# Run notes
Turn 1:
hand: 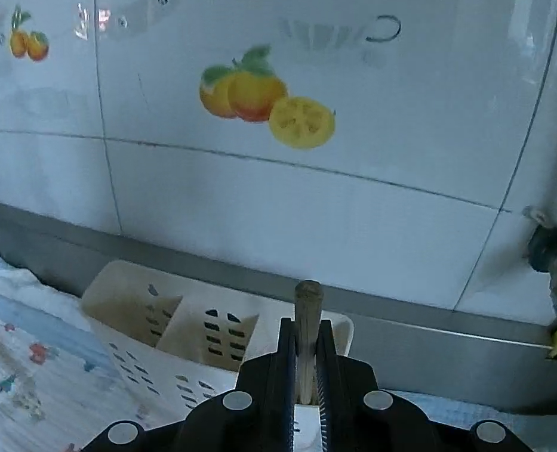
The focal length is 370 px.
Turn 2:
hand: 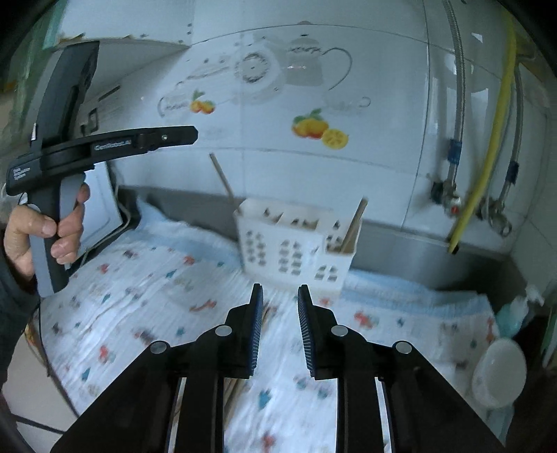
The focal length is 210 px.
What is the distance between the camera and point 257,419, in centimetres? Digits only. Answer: 19.5
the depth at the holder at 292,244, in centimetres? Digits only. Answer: 31.7
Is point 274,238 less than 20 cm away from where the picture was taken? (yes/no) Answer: no
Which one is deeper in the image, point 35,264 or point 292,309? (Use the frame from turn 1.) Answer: point 35,264
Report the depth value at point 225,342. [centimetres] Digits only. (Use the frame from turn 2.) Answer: 7.2
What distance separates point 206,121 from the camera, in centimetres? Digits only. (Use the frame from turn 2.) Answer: 38.1
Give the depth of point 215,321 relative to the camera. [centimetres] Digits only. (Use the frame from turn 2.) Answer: 32.4
